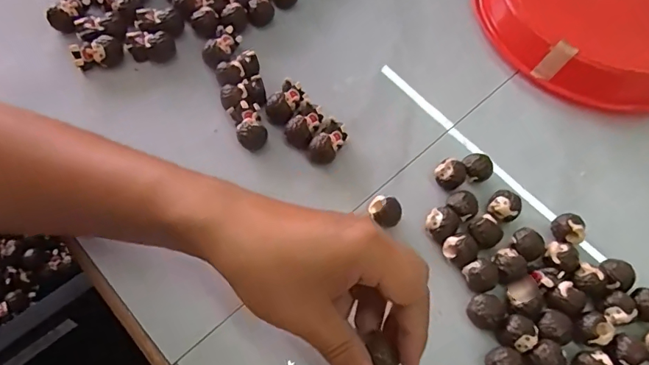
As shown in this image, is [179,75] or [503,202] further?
[179,75]

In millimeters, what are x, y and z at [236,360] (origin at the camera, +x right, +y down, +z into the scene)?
(-61, 124, 317)

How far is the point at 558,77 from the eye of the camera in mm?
435

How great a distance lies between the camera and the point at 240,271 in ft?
0.801

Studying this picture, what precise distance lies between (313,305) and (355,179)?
15.1 centimetres

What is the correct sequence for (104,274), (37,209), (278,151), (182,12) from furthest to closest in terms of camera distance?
(182,12) → (278,151) → (104,274) → (37,209)

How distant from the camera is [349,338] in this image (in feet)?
0.845

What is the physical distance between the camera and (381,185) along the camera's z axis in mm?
383

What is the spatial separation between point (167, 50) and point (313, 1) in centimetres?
15.5

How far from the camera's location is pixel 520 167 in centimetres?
40.9

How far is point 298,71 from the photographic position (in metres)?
0.417

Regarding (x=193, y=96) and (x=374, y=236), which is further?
(x=193, y=96)

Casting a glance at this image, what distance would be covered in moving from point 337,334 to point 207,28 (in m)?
0.302

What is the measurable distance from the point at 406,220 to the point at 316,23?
22.1cm

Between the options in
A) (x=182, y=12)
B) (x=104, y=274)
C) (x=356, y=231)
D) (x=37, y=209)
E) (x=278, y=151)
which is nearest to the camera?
(x=356, y=231)

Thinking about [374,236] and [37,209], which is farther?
[37,209]

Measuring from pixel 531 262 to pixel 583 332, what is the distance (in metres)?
0.059

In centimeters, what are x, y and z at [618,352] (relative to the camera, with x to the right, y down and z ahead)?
(20.8, 12.1, 32.2)

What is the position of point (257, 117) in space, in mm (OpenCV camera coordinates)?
(-57, -55, 382)

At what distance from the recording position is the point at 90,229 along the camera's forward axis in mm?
296

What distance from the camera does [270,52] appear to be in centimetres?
42.0

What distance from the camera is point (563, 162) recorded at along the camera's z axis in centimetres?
40.8

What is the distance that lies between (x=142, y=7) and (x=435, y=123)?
290 millimetres
